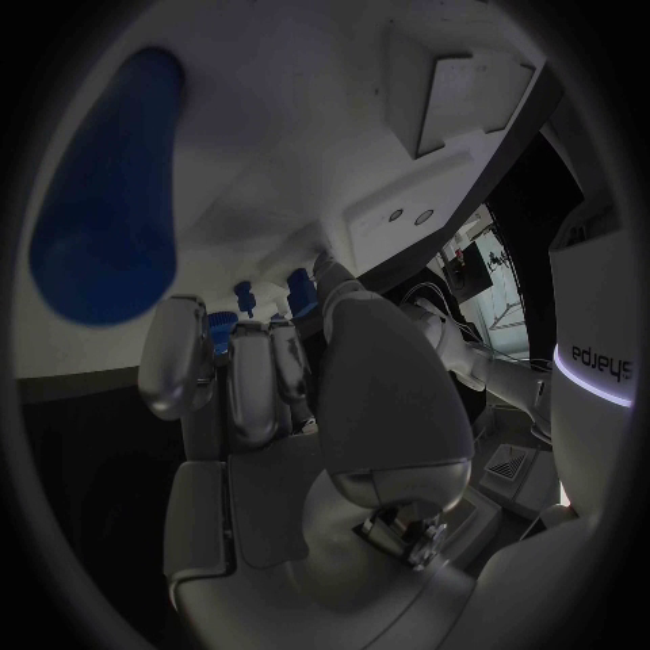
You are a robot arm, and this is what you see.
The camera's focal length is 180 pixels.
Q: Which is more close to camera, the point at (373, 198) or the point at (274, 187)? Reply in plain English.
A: The point at (274, 187) is in front.
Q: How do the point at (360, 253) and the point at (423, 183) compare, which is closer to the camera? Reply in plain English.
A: The point at (423, 183) is nearer.
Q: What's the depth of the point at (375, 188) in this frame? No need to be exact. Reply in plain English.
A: The camera is 4 in from the point at (375, 188).
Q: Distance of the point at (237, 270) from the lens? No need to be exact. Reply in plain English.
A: I'd say 5 in.
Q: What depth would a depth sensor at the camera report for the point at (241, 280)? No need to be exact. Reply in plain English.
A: The camera is 5 in from the point at (241, 280).
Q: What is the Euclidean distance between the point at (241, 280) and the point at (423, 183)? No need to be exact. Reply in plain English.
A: My estimate is 6 in.
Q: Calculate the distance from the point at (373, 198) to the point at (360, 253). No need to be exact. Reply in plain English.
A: Close to 3 in.
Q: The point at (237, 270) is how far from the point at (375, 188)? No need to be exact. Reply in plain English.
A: ~4 in
